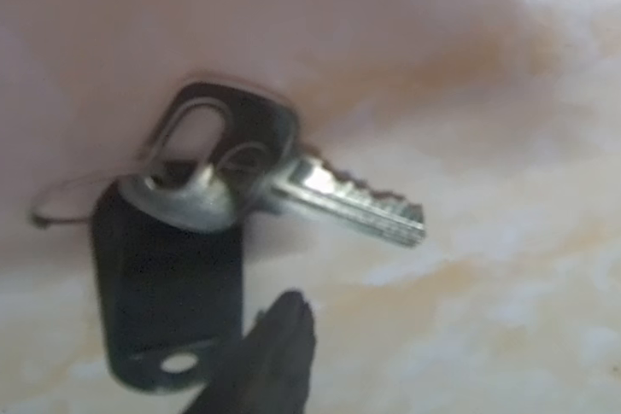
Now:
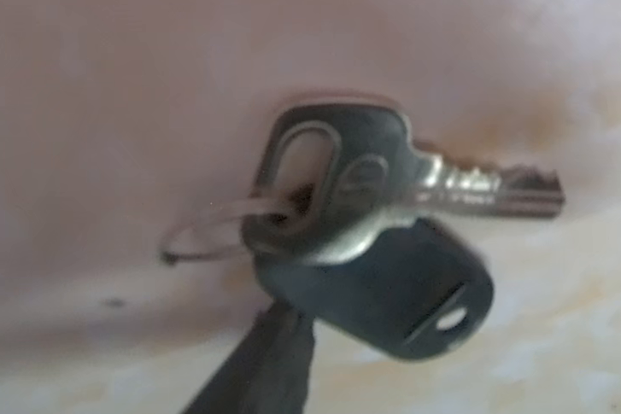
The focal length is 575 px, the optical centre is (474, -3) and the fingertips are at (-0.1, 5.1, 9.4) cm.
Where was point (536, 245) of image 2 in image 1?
[535, 176]
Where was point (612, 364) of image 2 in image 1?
[612, 319]
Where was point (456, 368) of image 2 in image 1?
[458, 303]
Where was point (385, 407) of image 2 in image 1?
[389, 340]
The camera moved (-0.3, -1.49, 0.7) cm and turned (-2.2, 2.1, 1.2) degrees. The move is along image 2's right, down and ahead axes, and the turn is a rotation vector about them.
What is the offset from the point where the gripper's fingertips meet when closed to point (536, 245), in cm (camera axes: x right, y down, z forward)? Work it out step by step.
Match in image 1: (535, 176)
Lens distortion: small
Without the rotation = (535, 176) rotated by (2.2, -2.1, -1.2) degrees = (517, 150)
Parallax in y = 150 − 245 = -95 px
Pixels from centre = 150 − (-3) = 153 px
Depth = (focal length × move down − pixels from centre × move ahead) ÷ parallax = (575 × (-1.49) − 153 × 0.7) ÷ (-95) = (-856.75 − 107.1) ÷ (-95) = -963.85 ÷ (-95) = 10.1 cm
Right of the camera ≈ 1.1 cm
Down from the camera ≈ 4.1 cm
Offset = (right, down, depth) − fingertips = (1.1, 4.1, 10.1) − (-0.1, 5.1, 9.4) = (1.2, -1.0, 0.7) cm
Would the fingertips close on that exact spot? maybe
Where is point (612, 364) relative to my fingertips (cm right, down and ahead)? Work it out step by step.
Match in image 1: (612, 319)
Lens distortion: small
Without the rotation = (612, 319) rotated by (2.2, -2.1, -1.2) degrees = (594, 285)
Parallax in y = 285 − 364 = -79 px
Pixels from centre = 285 − (-3) = 288 px
Depth = (focal length × move down − pixels from centre × move ahead) ÷ parallax = (575 × (-1.49) − 288 × 0.7) ÷ (-79) = (-856.75 − 201.6) ÷ (-79) = -1058.35 ÷ (-79) = 13.4 cm
Right of the camera ≈ 3.2 cm
Down from the camera ≈ 8.0 cm
Offset = (right, down, depth) − fingertips = (3.2, 8.0, 13.4) − (-0.1, 5.1, 9.4) = (3.3, 2.9, 4.0) cm
Would the fingertips close on that exact spot? no
